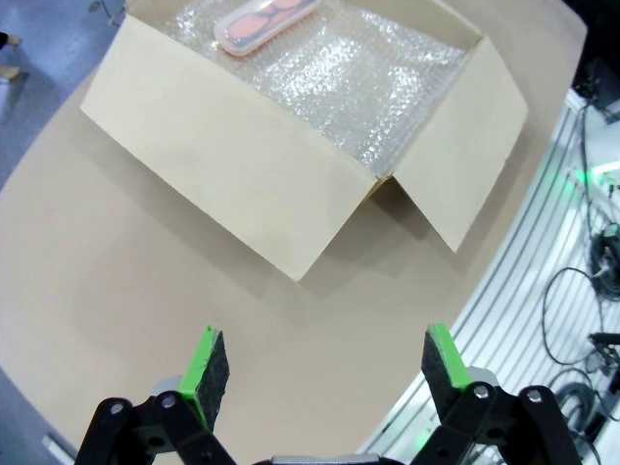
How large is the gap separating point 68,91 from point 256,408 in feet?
5.656

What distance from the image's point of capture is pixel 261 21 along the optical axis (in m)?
0.403

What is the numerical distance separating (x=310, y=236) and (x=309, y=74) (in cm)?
21.7

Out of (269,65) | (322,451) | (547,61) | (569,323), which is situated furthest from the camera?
(569,323)

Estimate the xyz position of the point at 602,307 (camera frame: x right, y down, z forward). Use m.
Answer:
(0.649, 0.164, 0.583)

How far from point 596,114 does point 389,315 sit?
78.6cm

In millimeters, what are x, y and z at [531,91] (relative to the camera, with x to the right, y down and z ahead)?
(360, -231, 469)

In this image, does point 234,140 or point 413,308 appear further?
point 413,308

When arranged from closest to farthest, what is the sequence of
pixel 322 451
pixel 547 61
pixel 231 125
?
pixel 231 125, pixel 322 451, pixel 547 61

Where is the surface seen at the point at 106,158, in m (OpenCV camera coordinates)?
(-0.258, -0.095, 0.393)

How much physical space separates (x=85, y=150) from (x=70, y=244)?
0.405 feet

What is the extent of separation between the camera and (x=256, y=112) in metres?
0.318

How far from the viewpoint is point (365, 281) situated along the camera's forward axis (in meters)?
0.400

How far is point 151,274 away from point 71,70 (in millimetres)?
1651

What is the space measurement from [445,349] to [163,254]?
0.347 metres

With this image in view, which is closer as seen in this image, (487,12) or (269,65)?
(269,65)

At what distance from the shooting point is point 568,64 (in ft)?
1.626

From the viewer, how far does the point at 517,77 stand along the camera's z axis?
47.0 centimetres

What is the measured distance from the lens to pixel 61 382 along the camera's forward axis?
34.4cm

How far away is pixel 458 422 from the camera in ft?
0.261

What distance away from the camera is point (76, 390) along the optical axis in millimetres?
346

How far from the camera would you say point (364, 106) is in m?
0.412

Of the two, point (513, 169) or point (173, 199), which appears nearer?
point (173, 199)
